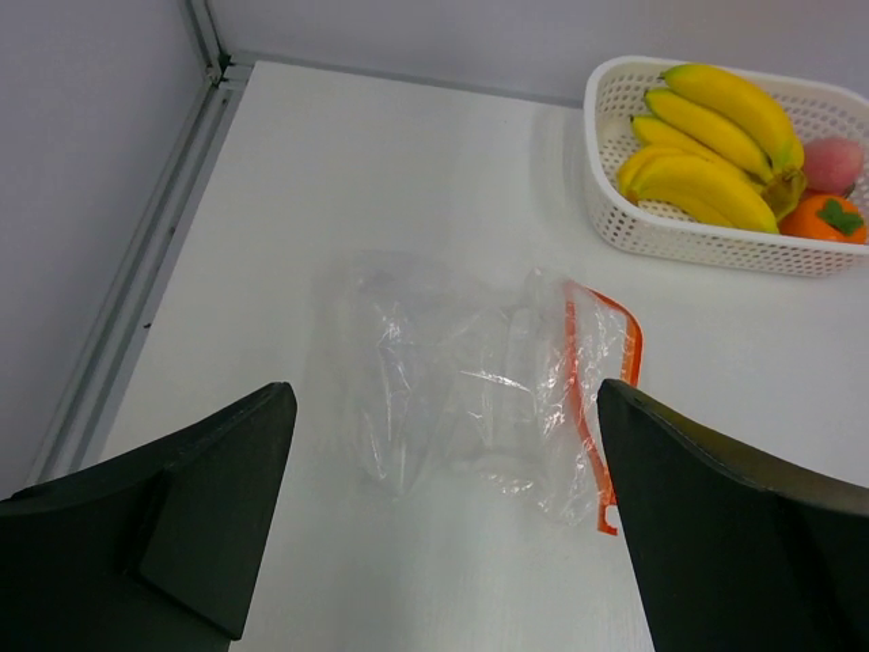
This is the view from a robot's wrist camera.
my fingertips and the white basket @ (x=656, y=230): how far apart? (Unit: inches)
17.3
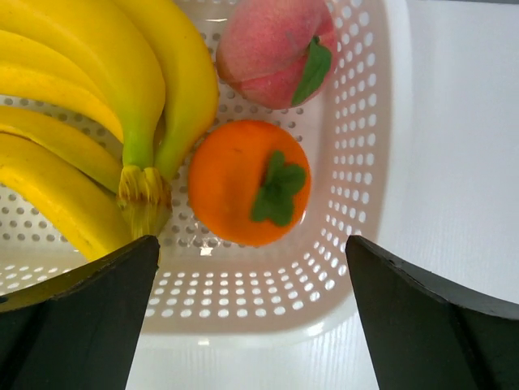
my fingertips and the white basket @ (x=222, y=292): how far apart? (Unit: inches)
3.5
